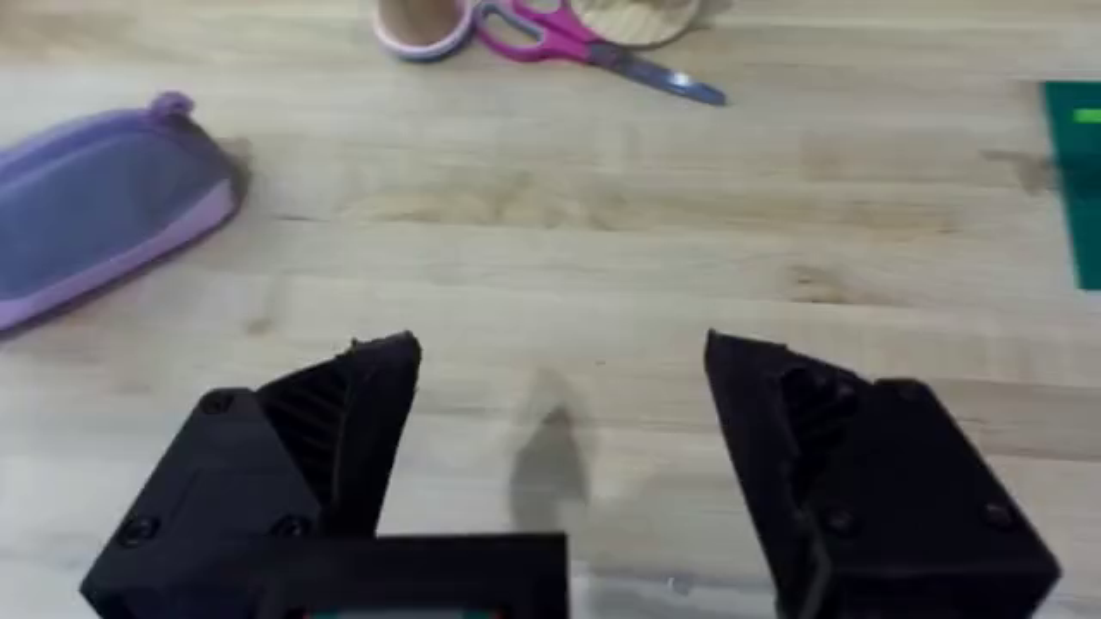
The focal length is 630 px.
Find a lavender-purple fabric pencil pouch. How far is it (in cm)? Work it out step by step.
Location: (121, 186)
Edge pixels: (60, 126), (128, 272)
Span in pixels = sqrt((128 - 60)^2 + (272 - 126)^2) = 161 px
True span ≈ 10.6 cm
Depth = focal length * true span / span in pixels = 630 * 10.6 / 161 = 41.5 cm
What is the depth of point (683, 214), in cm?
44.2
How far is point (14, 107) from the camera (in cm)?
50.9
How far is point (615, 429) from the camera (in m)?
0.399
